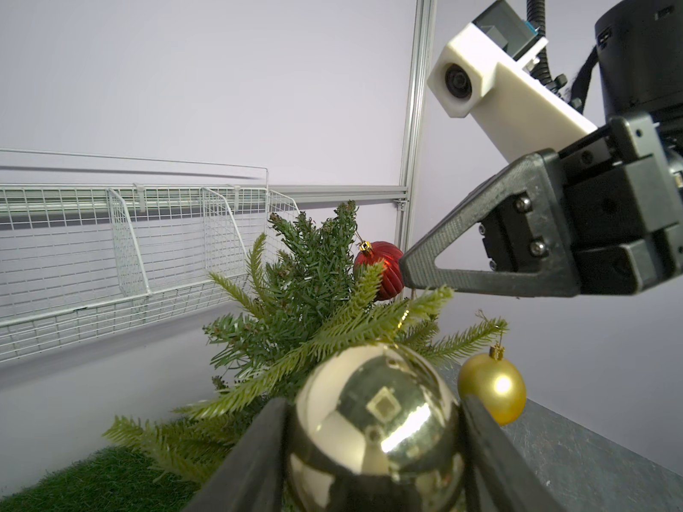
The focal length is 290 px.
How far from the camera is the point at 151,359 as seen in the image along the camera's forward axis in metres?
0.49

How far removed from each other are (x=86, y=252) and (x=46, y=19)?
0.24 meters

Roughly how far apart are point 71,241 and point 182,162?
16.3 cm

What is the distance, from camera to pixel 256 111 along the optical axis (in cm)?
49.8

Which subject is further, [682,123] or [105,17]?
[105,17]

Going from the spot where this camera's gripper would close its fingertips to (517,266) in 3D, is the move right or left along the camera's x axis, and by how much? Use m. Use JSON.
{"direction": "right", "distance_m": 0.076}

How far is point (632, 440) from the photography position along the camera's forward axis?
50.5cm

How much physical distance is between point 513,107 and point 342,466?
0.16 meters

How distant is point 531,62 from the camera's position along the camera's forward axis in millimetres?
134

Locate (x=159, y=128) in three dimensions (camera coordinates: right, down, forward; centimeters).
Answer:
(-24.7, -16.5, 41.6)

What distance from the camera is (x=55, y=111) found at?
1.163 ft

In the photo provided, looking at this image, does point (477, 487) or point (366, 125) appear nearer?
point (477, 487)

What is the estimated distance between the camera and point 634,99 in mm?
128

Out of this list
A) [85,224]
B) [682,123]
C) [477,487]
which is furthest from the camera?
[85,224]

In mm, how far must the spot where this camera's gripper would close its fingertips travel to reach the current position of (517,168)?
111

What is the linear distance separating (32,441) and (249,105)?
526 mm

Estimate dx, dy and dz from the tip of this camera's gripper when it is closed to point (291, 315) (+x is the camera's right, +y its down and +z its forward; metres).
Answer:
(-0.047, -0.006, 0.136)

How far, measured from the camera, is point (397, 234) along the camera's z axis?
86.8 cm

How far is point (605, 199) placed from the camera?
0.10 meters

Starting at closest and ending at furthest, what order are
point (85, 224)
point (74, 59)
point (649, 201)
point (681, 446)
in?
point (649, 201)
point (74, 59)
point (85, 224)
point (681, 446)

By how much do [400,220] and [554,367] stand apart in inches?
19.90

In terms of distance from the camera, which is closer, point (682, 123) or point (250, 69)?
point (682, 123)

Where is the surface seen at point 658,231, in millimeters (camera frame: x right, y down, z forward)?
(115, -8, 94)

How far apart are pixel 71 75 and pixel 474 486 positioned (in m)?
0.50

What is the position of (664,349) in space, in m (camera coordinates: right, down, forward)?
(0.581, 0.157, 0.468)

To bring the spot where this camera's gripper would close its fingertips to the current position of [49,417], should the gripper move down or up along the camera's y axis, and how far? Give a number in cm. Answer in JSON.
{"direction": "down", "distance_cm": 15.0}

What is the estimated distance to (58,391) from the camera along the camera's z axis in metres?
0.42
